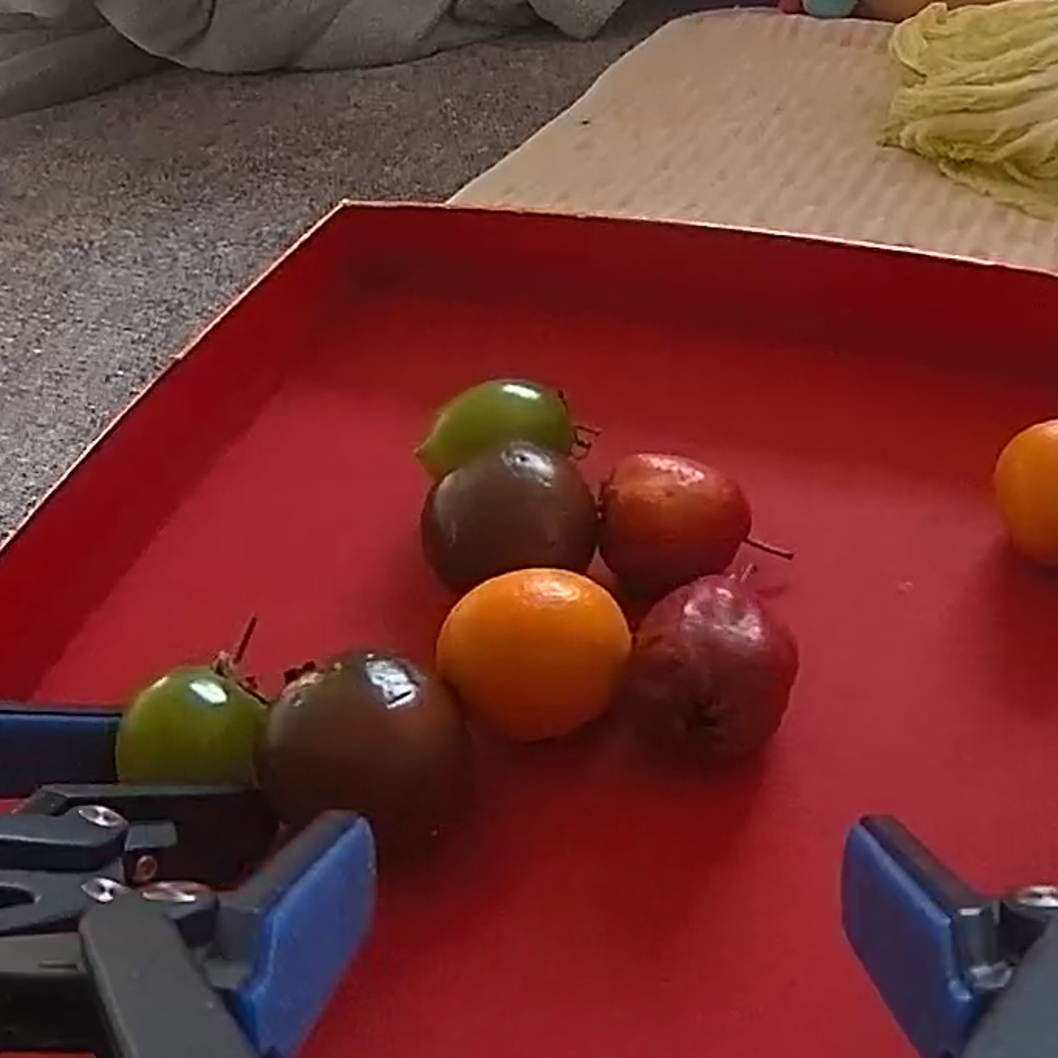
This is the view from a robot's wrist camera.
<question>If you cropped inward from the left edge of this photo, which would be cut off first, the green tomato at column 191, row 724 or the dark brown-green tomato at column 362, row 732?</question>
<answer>the green tomato</answer>
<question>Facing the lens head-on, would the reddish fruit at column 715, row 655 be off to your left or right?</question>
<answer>left</answer>
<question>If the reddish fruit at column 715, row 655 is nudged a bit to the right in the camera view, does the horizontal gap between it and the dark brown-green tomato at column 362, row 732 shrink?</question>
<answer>no</answer>
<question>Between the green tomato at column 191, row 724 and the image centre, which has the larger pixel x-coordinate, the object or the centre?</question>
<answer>the centre</answer>
